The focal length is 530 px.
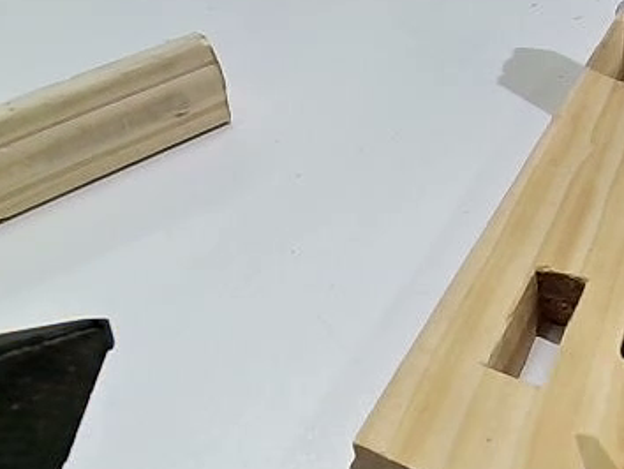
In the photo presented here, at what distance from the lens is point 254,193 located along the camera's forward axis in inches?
8.85

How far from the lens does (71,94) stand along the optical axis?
0.234 meters

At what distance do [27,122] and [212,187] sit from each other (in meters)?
0.072

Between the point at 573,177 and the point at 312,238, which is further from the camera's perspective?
the point at 312,238

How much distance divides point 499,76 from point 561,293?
158mm

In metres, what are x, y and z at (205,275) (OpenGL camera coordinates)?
(-0.037, -0.015, -0.192)

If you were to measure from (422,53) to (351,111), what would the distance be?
64mm

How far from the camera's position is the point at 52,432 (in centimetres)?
8.2

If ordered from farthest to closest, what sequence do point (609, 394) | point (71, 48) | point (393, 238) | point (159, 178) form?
point (71, 48) > point (159, 178) > point (393, 238) > point (609, 394)

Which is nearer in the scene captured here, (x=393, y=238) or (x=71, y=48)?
(x=393, y=238)

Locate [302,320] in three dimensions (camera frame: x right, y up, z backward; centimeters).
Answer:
(-0.3, -2.7, -17.0)

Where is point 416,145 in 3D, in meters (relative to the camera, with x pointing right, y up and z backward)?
(0.046, 0.038, -0.234)

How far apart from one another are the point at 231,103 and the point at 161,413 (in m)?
0.173

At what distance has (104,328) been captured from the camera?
0.096 meters

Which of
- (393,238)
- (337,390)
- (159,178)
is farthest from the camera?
(159,178)

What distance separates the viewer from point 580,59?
26.7 centimetres

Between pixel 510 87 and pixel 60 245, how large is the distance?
207mm

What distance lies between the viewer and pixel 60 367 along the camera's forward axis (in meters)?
0.085

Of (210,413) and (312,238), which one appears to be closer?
(210,413)

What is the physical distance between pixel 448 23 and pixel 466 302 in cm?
23.1

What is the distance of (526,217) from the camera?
0.153 m

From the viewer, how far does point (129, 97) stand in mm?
241

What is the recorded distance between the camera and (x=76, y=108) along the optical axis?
0.234 meters
